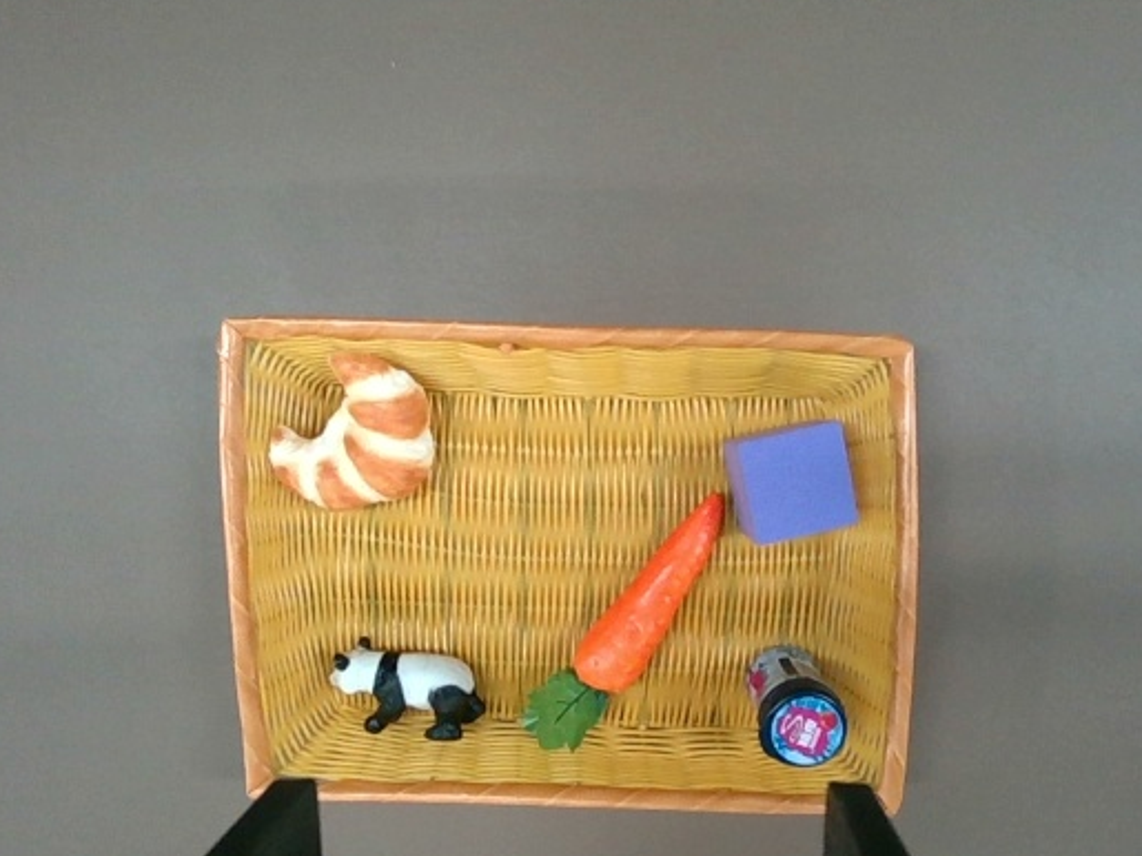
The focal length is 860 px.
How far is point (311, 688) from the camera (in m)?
0.55
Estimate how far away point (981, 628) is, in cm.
56.6
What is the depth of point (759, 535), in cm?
48.9
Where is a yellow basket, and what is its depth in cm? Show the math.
Pixel: (582, 437)
Endpoints: (230, 556), (915, 575)
Apparent size = √((915 - 230)² + (575 - 556)²) = 685 px
Physical size ≈ 39.6 cm
Depth = focal length × physical size / apparent size = 860 × 39.6 / 685 = 49.7 cm
